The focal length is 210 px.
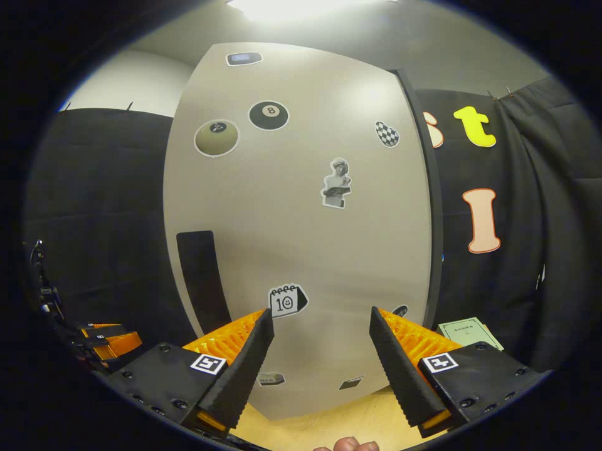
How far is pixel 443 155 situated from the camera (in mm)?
650

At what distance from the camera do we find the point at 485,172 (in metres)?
0.57

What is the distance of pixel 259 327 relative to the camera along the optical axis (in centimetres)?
11.6

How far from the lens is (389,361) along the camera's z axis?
8.1 cm

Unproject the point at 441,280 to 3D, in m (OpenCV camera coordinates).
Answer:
(0.568, 0.254, 0.643)

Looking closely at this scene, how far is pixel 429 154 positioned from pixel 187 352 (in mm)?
383

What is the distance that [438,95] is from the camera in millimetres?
643

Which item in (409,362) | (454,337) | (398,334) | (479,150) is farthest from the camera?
(479,150)

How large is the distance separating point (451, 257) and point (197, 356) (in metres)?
0.87

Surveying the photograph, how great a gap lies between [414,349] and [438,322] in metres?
0.88

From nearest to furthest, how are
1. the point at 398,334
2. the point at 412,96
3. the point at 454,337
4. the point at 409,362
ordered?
the point at 409,362 < the point at 398,334 < the point at 412,96 < the point at 454,337

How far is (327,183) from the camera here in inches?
8.65

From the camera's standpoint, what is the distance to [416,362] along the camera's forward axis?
6.3cm

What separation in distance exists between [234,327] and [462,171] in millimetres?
945

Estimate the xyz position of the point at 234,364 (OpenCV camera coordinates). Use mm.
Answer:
(-34, 74, 70)

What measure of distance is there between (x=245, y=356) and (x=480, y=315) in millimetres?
1027

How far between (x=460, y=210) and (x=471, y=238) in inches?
5.59

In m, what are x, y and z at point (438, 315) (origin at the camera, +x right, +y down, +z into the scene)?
(0.585, 0.444, 0.634)

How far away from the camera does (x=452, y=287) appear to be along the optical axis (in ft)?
2.04

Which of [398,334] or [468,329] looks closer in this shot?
[398,334]

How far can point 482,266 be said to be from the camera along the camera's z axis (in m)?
0.56

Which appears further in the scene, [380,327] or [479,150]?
[479,150]

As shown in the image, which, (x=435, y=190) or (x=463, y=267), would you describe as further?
(x=463, y=267)
